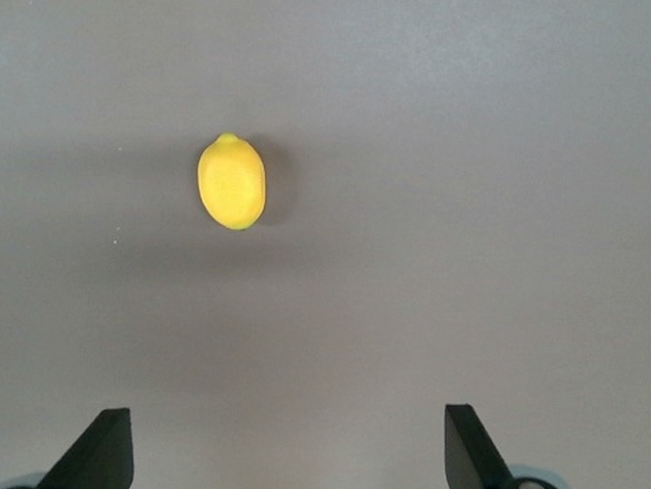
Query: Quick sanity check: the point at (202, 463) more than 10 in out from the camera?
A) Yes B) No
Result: A
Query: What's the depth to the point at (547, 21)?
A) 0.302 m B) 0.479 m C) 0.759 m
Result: B
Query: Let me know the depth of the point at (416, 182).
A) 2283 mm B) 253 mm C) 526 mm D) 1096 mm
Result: C
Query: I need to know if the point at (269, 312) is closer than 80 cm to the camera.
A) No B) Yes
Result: B
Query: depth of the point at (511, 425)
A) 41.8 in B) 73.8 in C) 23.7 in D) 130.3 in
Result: C
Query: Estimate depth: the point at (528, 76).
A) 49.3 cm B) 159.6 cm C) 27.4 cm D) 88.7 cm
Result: A
